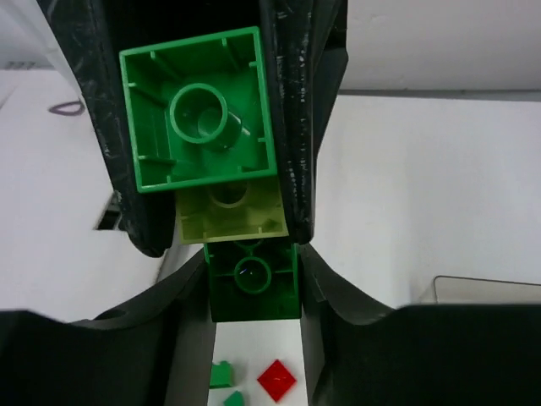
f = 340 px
1. With a gradient filter shading the upper part of the frame, which of the green brick at (196, 90) or the green lego at (222, 371) receives heavier shading?
a. the green lego
b. the green brick
b
2. Suppose you tipped the photo onto its side so its top edge faced right. Which of the green brick at (196, 90) or the green lego at (222, 371) would sit nearer the right edge?
a. the green brick
b. the green lego
a
3. With only the camera's flash as light, would the green lego at (222, 371) receive less flash light than the green brick at (196, 90)?
a. yes
b. no
a
